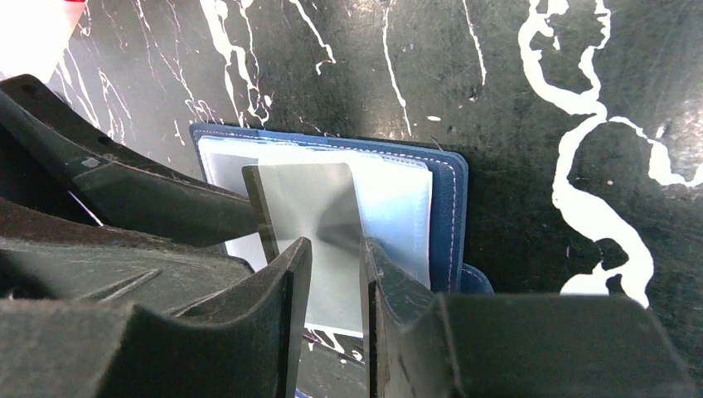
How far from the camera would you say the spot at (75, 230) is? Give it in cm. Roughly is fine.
12 cm.
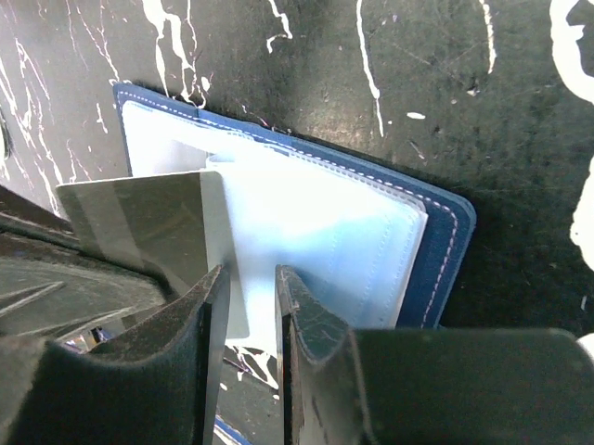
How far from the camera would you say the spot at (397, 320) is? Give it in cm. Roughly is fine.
13 cm.
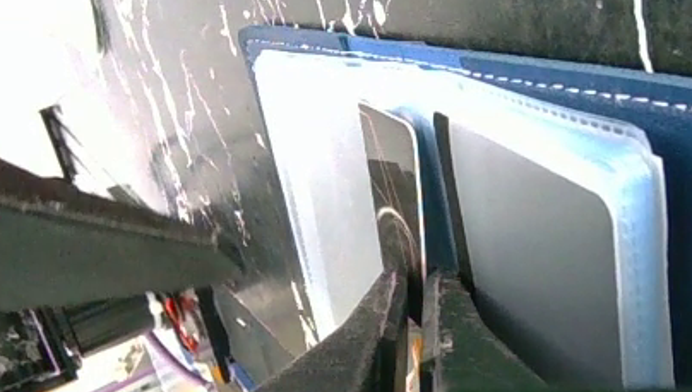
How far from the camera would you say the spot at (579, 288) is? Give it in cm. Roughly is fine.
10 cm.
